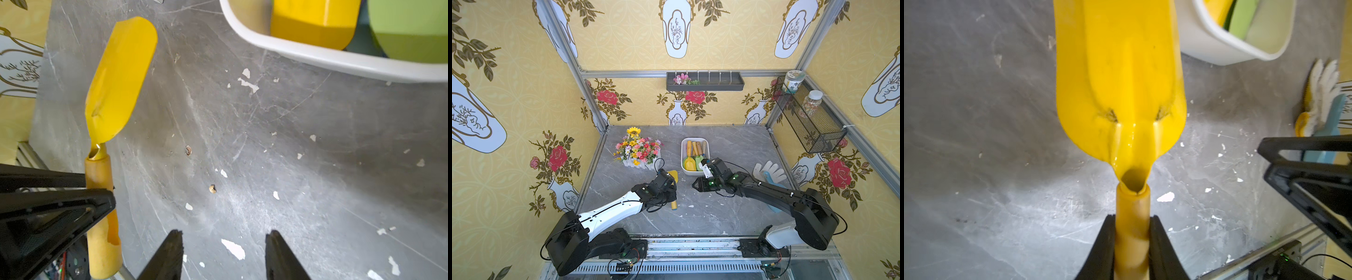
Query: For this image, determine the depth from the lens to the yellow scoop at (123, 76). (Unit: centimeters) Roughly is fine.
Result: Approximately 14 cm.
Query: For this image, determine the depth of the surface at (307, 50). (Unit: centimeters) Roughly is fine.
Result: Approximately 10 cm.
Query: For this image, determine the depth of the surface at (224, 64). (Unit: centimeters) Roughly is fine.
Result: Approximately 20 cm.
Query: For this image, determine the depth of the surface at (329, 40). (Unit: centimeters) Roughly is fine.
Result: Approximately 13 cm.
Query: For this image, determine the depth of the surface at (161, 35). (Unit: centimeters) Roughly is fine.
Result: Approximately 25 cm.
